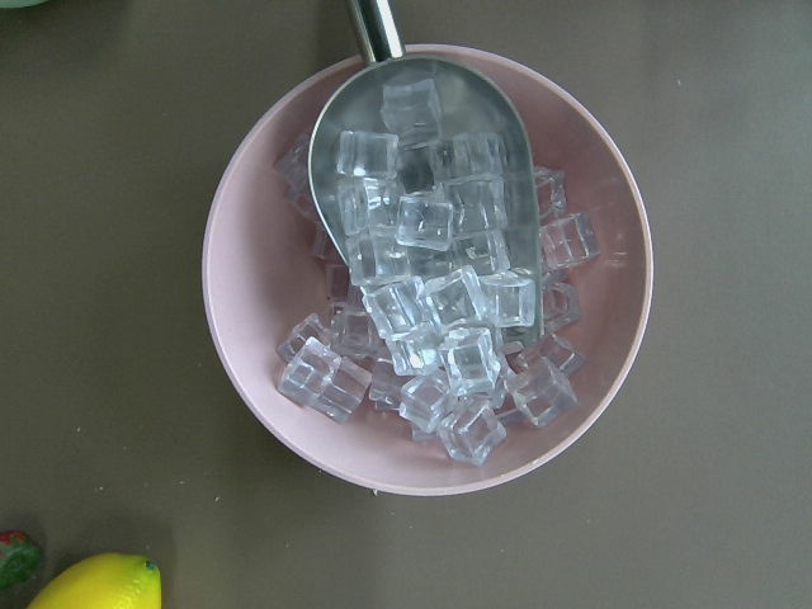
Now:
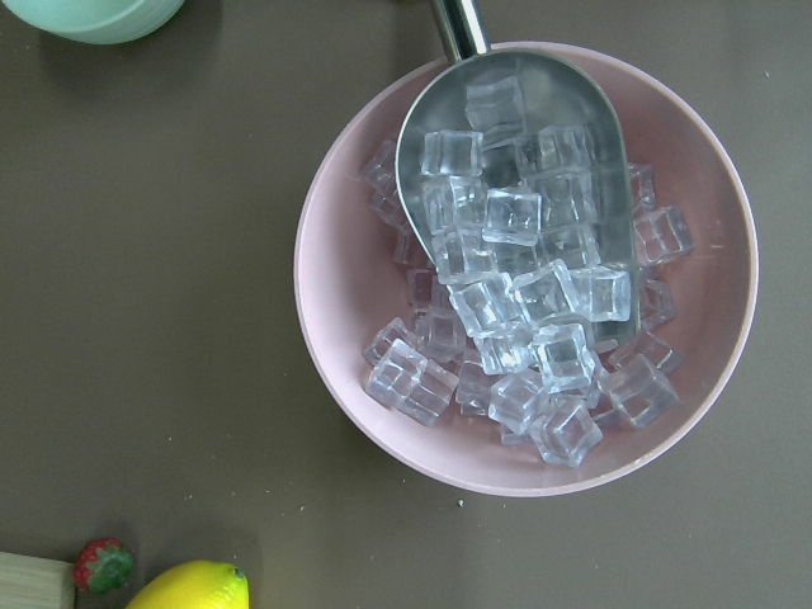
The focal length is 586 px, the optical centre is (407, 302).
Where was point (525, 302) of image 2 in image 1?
[436, 306]
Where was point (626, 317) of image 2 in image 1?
[530, 323]
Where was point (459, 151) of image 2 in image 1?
[374, 152]
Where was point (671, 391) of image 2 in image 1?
[570, 393]
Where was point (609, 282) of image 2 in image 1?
[515, 289]
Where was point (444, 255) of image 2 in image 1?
[358, 256]
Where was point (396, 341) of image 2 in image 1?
[310, 339]
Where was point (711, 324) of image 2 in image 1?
[610, 329]
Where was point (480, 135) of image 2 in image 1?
[395, 137]
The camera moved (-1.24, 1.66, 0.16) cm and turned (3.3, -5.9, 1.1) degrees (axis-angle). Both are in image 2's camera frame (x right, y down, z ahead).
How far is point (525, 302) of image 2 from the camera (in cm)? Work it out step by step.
Same point in image 1: (436, 306)
Lens distortion: small
Without the rotation = (436, 306) rotated by (-3.3, 5.9, -1.1) degrees = (498, 339)
Disparity in y = 339 − 302 = 37 px
Pixels from centre = 339 − 302 = 37 px
Depth = (focal length × move down − pixels from centre × move ahead) / disparity = (586 × 1.66 − 37 × 0.16) / 37 = (972.76 − 5.92) / 37 = 966.84 / 37 = 26.1 cm
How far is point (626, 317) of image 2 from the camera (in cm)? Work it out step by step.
Same point in image 1: (530, 323)
Lens distortion: small
Without the rotation = (530, 323) rotated by (-3.3, 5.9, -1.1) degrees = (596, 355)
Disparity in y = 355 − 317 = 38 px
Pixels from centre = 355 − 302 = 53 px
Depth = (focal length × move down − pixels from centre × move ahead) / disparity = (586 × 1.66 − 53 × 0.16) / 38 = (972.76 − 8.48) / 38 = 964.28 / 38 = 25.4 cm
